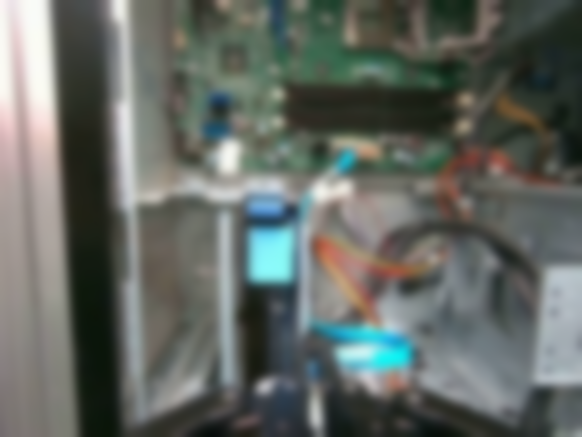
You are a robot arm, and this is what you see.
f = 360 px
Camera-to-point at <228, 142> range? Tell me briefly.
245 millimetres.
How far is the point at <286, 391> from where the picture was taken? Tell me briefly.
107 millimetres from the camera.
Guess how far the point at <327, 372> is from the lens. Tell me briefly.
Somewhere near 130 millimetres.
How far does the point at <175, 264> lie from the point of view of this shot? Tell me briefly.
Approximately 317 millimetres.
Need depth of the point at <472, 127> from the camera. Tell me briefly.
Somewhere near 309 millimetres.
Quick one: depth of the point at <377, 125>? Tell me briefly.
Approximately 296 millimetres.
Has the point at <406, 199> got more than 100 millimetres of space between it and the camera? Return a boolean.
True
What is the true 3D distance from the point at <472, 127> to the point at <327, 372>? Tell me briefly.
Just about 267 millimetres.
